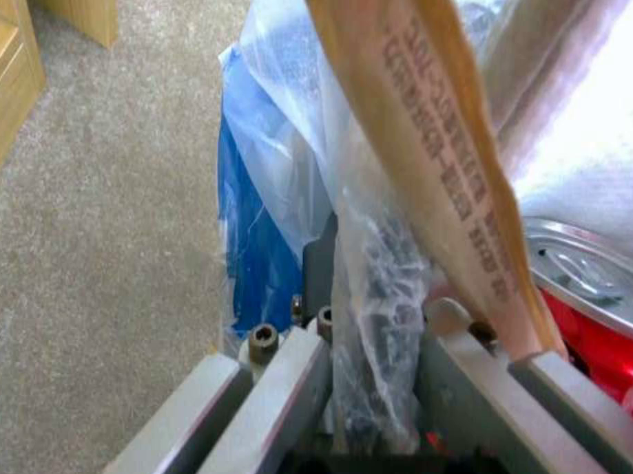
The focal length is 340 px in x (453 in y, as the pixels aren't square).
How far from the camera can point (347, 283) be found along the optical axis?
0.309 ft

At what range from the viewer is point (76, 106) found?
428 millimetres

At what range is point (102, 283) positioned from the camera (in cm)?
40.0

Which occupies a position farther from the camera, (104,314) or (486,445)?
(104,314)

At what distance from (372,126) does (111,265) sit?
43.1 cm

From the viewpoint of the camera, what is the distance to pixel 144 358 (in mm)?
398

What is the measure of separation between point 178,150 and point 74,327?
0.212m

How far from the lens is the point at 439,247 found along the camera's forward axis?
87 mm

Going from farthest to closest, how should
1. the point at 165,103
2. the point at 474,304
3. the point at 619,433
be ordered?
the point at 165,103, the point at 474,304, the point at 619,433

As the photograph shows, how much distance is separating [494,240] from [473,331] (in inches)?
0.92

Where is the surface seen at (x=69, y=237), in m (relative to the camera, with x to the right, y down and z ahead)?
(-0.294, 0.000, 0.396)

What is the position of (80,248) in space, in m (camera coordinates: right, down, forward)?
(-0.283, 0.010, 0.399)

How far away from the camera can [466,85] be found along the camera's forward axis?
0.228 feet

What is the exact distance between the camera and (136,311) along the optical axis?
0.408 metres

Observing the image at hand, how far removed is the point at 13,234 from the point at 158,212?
0.494ft

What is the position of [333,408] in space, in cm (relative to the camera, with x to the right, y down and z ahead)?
(0.5, 3.7, 9.7)

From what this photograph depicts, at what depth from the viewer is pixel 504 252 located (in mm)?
88

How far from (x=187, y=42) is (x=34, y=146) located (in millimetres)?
237

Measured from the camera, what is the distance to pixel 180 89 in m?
0.499

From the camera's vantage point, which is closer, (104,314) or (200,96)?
(104,314)

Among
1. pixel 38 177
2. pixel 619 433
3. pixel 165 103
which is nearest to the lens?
pixel 619 433

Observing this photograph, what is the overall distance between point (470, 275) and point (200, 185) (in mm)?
447

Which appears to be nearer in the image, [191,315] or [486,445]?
[486,445]
